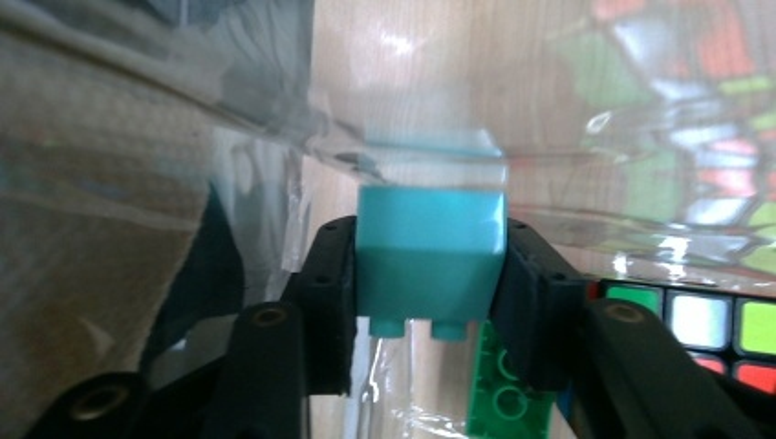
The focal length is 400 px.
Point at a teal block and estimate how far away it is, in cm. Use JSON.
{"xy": [431, 251], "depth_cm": 9.0}
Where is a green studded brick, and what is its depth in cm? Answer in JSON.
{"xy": [489, 385], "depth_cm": 16.1}
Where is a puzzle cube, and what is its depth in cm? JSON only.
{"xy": [705, 321], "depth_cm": 11.8}
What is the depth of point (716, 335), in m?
0.118
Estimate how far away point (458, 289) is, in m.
0.094
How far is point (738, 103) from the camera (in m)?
0.170
